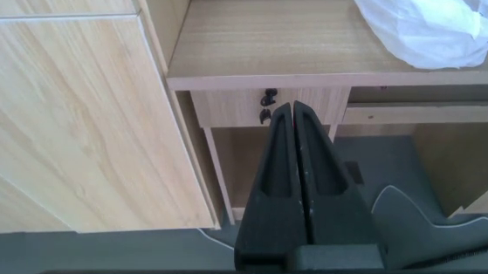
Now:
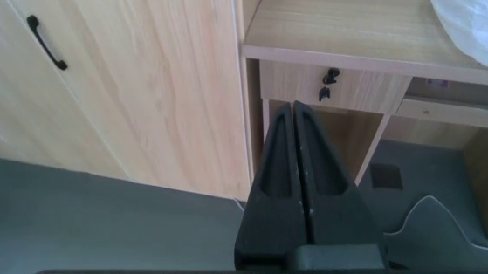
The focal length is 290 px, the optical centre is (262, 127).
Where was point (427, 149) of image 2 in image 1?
[380, 139]
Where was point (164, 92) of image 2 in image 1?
[89, 138]
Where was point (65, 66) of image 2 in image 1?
out of view
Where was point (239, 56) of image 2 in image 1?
[166, 89]
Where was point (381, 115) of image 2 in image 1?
[328, 126]
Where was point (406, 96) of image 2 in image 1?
[348, 104]
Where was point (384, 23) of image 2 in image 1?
[315, 32]
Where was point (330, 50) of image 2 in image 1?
[263, 70]
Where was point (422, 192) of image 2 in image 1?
[383, 183]
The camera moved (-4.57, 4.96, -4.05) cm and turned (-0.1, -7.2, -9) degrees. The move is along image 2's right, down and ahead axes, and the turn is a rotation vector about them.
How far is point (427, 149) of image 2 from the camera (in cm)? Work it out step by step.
In image 1: (380, 139)
Lens distortion: small
Without the rotation = (380, 139) rotated by (0.1, 7.2, 9) degrees = (421, 162)
Parallax in y = 162 − 149 = 13 px
Pixels from centre = 162 − 127 = 35 px
Depth = (focal length × move down − pixels from centre × move ahead) ÷ parallax = (290 × 4.96 − 35 × (-4.05)) ÷ 13 = (1438.4 − (-141.75)) ÷ 13 = 1580.15 ÷ 13 = 121.6 cm
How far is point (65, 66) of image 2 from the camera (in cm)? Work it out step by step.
In image 1: out of view, so can't triangulate
Depth by eye ≈ 63.3 cm
